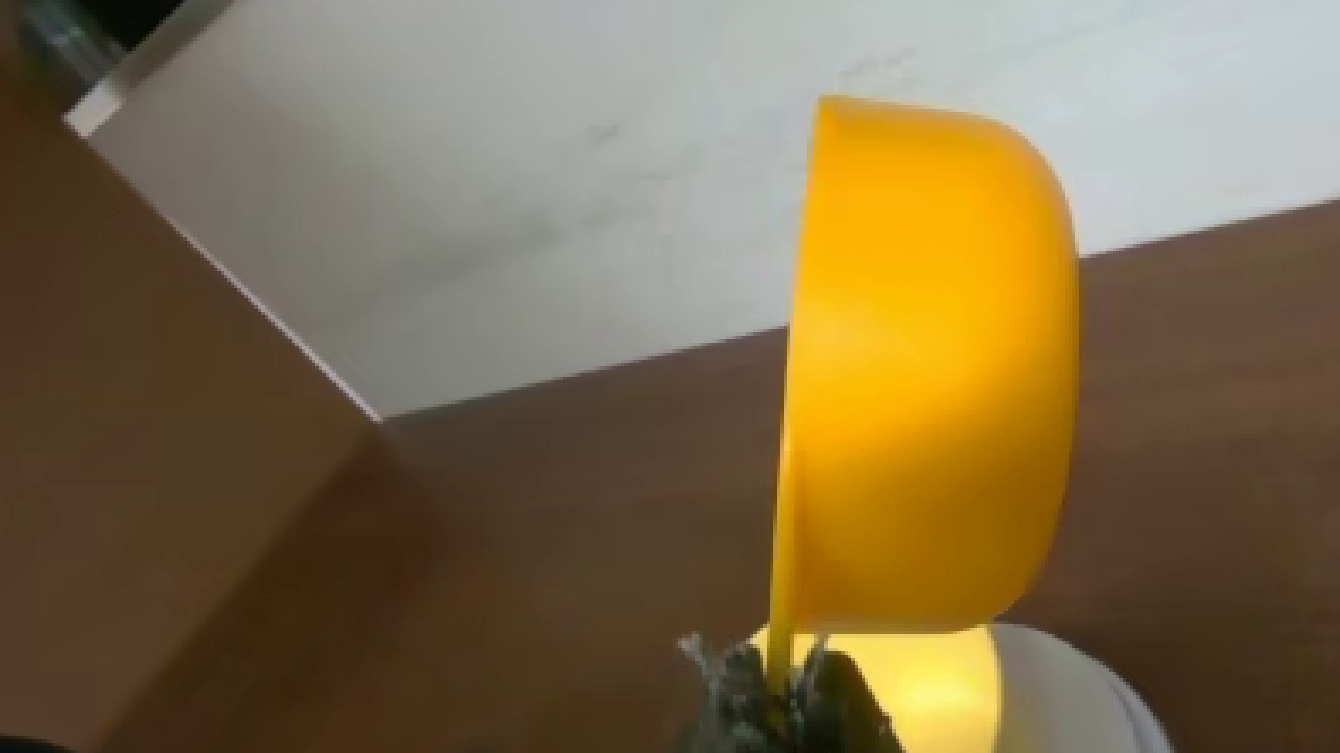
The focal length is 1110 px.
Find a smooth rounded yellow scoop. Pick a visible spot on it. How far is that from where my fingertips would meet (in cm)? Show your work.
Where the fingertips would meet: pixel (795, 704), depth ≈ 9.5 cm
Smooth rounded yellow scoop: pixel (931, 364), depth ≈ 10.3 cm
Ahead = object depth - fingertip depth = 10.3 - 9.5 = 0.8 cm
Right of the fingertips ≈ 1.3 cm
Down from the fingertips ≈ -2.9 cm
Straight-line distance = √(ahead² + right² + down²) = √(0.8² + 1.3² + (-2.9)²) = 3.3 cm
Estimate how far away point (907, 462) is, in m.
0.103
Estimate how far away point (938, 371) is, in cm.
10.3
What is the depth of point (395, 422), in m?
1.047
